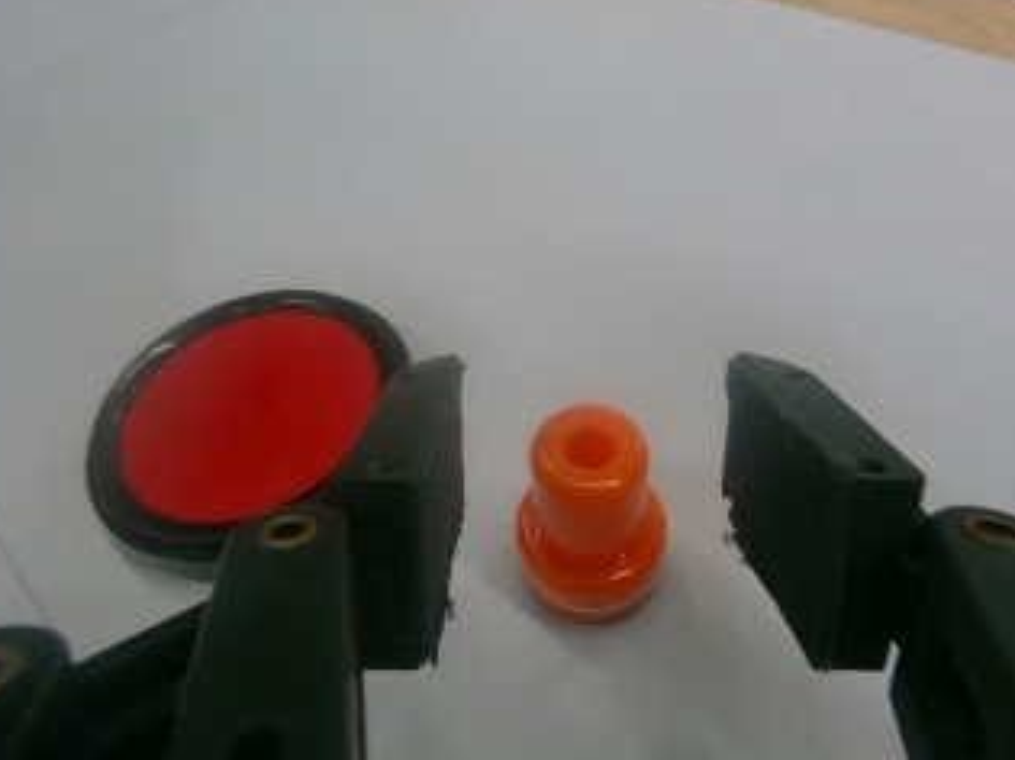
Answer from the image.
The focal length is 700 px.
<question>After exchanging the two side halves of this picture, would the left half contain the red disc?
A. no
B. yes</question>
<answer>A</answer>
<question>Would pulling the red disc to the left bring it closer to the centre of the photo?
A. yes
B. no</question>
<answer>B</answer>
